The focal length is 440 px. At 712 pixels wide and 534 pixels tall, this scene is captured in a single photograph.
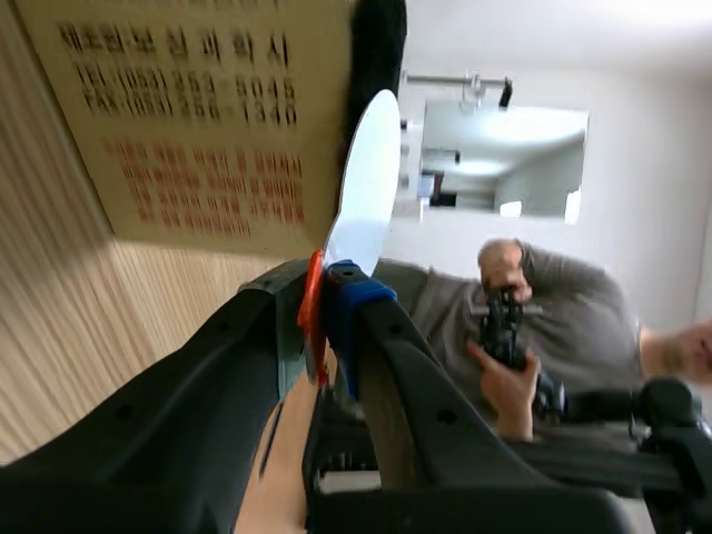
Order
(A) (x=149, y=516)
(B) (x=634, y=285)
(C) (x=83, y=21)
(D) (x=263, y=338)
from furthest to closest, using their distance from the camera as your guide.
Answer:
(B) (x=634, y=285), (C) (x=83, y=21), (D) (x=263, y=338), (A) (x=149, y=516)

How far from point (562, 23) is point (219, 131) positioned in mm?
2140

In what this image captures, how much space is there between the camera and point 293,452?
0.542 metres

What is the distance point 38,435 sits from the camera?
167 mm

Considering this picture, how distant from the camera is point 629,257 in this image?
2.252m

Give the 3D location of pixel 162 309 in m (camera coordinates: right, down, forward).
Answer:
(-0.110, 0.025, 0.239)

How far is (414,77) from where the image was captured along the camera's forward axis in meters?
1.708

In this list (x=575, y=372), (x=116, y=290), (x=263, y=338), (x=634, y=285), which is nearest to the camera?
(x=263, y=338)

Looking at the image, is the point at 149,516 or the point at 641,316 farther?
the point at 641,316

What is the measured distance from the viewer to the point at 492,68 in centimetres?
230.6

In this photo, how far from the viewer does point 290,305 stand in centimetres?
10.8

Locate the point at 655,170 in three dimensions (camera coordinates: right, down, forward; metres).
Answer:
(1.503, -0.479, 2.204)

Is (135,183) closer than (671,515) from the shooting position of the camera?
Yes

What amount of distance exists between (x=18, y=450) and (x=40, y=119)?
0.392 feet

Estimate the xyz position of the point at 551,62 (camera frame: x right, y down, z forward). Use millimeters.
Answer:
(947, -1013, 2166)

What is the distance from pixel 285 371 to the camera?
0.353 ft

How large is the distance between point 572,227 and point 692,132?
2.412ft

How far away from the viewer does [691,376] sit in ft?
2.886

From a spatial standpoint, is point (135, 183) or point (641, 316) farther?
point (641, 316)

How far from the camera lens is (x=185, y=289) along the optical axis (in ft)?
0.852

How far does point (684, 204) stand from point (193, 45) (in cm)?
267.7

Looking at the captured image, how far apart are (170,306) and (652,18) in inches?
85.53

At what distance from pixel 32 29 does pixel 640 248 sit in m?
2.612
